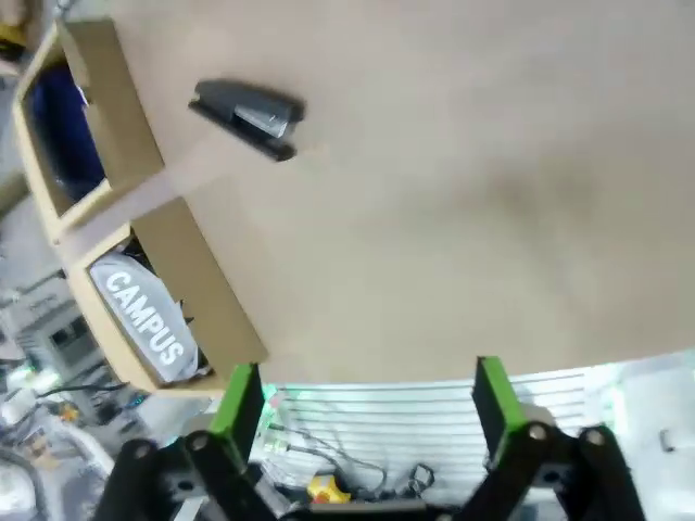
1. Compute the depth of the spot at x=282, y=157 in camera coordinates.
That's 34.5 centimeters.
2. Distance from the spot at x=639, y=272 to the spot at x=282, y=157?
Around 34.0 centimeters.
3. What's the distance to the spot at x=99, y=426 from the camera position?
Its depth is about 175.0 centimeters.
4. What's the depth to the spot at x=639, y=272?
It's about 27.9 centimeters away.
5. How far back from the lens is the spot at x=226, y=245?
Depth: 45.1 centimeters.
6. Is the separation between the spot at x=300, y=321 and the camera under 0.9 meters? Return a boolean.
True
